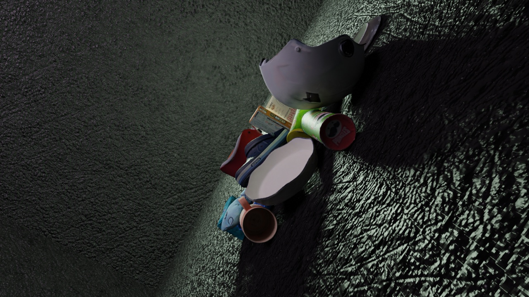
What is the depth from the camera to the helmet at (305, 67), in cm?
90.2
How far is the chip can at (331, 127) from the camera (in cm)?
83.1
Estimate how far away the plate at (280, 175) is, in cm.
90.2
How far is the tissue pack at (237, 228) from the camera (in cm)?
119.5
